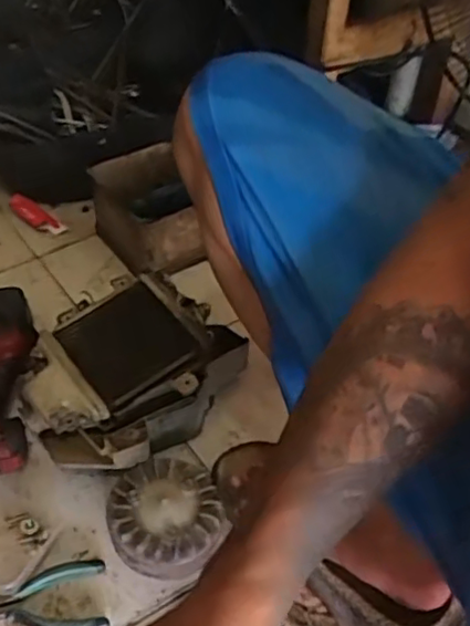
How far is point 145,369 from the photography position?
2.659 ft

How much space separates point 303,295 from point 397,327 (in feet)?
0.378

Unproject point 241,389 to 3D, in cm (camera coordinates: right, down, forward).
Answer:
(0.6, 10.2, 88.5)

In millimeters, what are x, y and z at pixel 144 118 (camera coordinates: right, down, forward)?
(-179, -368, 1311)

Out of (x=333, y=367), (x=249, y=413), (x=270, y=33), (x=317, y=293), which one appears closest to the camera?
(x=333, y=367)

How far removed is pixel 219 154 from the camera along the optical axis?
479mm

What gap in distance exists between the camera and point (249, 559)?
340mm

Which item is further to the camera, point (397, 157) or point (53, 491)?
point (53, 491)

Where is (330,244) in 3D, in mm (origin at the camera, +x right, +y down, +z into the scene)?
(62, -45, 477)

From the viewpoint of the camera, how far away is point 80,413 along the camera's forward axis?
2.584ft

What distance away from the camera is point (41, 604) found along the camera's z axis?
67.8 centimetres

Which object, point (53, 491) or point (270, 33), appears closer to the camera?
point (53, 491)

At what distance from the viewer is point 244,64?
0.497 meters

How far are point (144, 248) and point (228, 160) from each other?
597 millimetres

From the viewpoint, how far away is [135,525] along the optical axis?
0.699m

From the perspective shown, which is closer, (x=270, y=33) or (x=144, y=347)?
(x=144, y=347)

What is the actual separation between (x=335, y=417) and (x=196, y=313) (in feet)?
1.660

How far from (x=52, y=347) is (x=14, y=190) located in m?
0.534

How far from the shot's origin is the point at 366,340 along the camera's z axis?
1.253ft

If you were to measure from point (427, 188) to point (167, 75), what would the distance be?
1215 mm

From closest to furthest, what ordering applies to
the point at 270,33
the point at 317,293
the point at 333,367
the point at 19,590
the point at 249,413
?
the point at 333,367, the point at 317,293, the point at 19,590, the point at 249,413, the point at 270,33

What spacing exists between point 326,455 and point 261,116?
0.245 meters

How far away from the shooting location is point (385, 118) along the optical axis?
492mm
